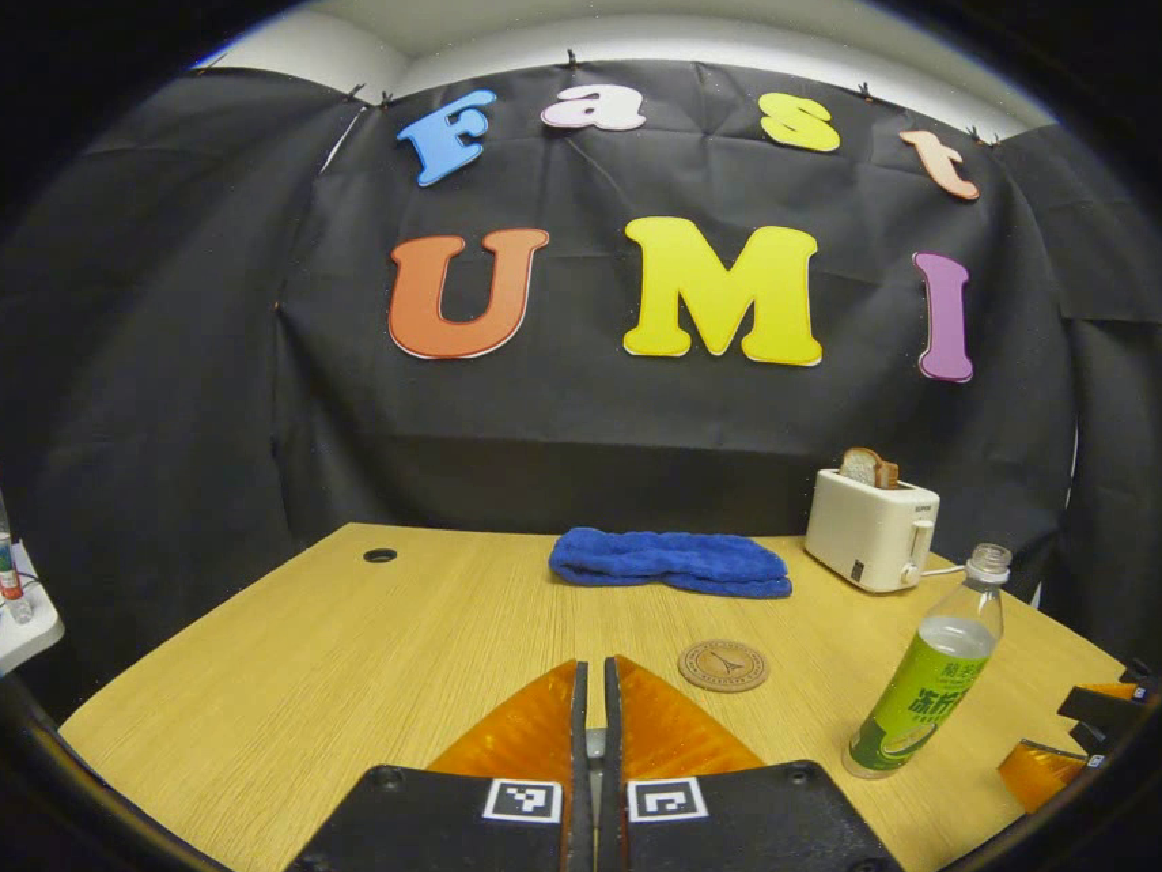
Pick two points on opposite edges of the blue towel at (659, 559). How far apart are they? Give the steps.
Actual span ~ 31.4 cm
Opposite edges: (554, 551), (786, 570)
Span in the image = sqrt((786 - 554)**2 + (570 - 551)**2) = 233 px
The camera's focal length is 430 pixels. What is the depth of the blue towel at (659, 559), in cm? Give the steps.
Distance = focal length * actual span / span in the image = 430 * 31.4 / 233 = 57.9 cm
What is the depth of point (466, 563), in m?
0.609
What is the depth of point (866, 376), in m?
0.618
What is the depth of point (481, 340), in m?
0.695
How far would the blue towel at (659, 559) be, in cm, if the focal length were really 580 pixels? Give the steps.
Distance = focal length * actual span / span in the image = 580 * 31.4 / 233 = 78.2 cm
